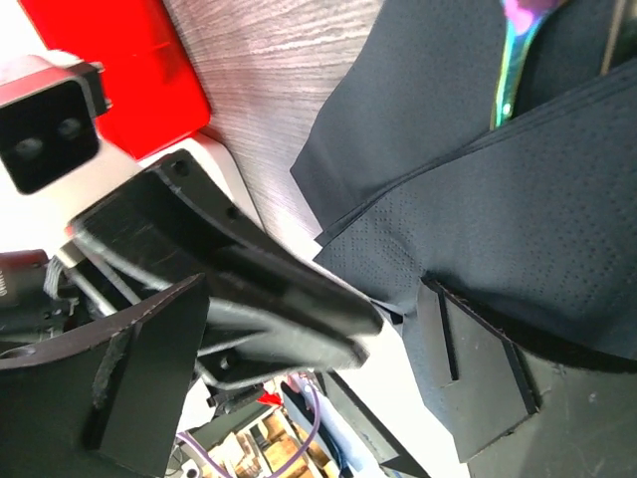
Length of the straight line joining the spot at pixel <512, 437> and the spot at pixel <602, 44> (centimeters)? 7.7 centimeters
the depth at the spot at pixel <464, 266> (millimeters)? 122 millimeters
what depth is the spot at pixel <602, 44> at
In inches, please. 2.5 inches
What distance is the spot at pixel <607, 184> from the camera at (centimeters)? 7.3 centimeters
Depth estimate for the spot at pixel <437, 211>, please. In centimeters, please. 12.1 centimeters
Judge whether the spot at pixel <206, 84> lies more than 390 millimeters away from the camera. No
